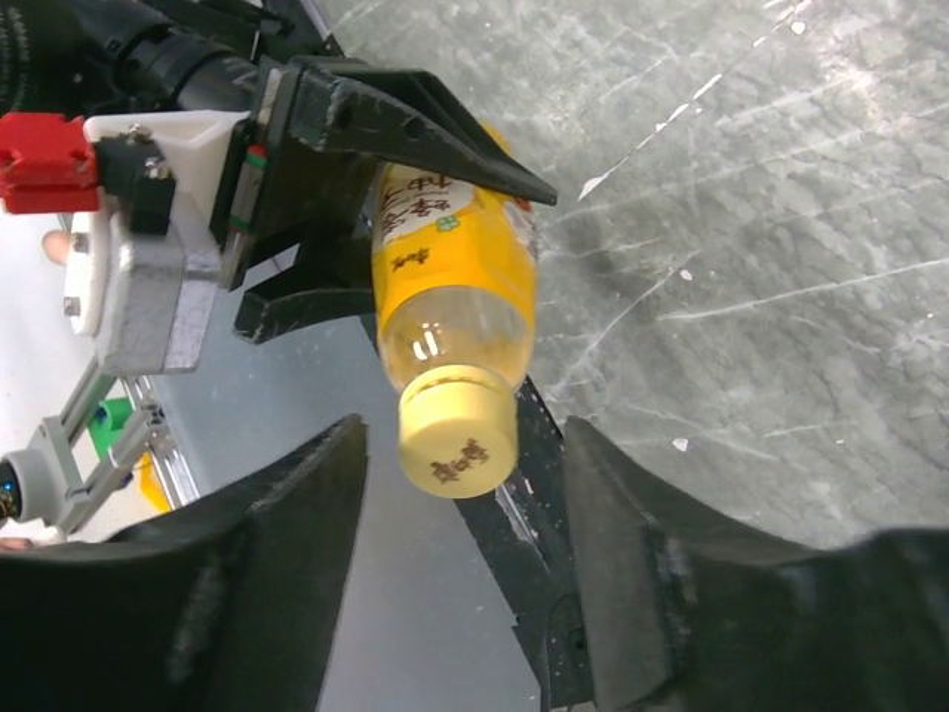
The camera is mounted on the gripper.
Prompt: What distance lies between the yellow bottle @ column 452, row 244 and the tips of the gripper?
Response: 0.064 m

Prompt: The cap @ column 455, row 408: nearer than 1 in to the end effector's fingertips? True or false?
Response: true

